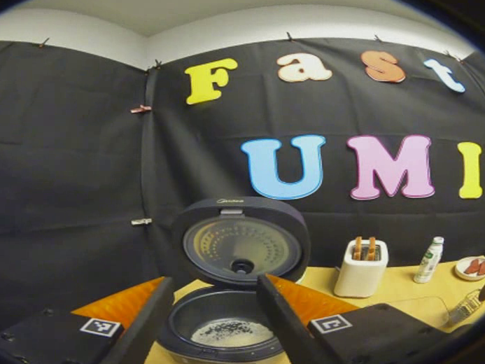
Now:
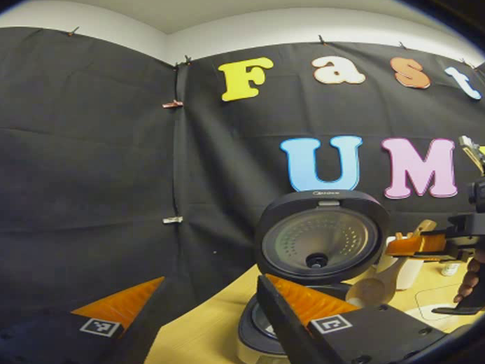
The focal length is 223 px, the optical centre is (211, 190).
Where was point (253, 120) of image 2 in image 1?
[216, 123]
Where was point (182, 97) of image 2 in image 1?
[150, 102]
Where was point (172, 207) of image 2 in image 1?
[141, 209]
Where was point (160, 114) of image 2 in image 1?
[128, 119]
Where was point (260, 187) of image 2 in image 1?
[223, 190]
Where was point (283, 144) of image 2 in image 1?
[243, 146]
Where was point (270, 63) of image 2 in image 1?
[234, 63]
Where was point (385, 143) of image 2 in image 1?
[351, 141]
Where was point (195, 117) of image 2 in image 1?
[162, 121]
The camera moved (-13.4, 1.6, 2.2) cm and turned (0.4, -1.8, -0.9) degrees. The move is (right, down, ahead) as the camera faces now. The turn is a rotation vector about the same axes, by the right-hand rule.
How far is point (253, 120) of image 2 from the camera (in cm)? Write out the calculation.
Same point in image 1: (216, 123)
Lens distortion: too large to triangulate
Estimated depth: about 94.2 cm
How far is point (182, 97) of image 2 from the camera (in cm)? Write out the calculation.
Same point in image 1: (150, 102)
Lens distortion: too large to triangulate
Estimated depth: about 110.7 cm
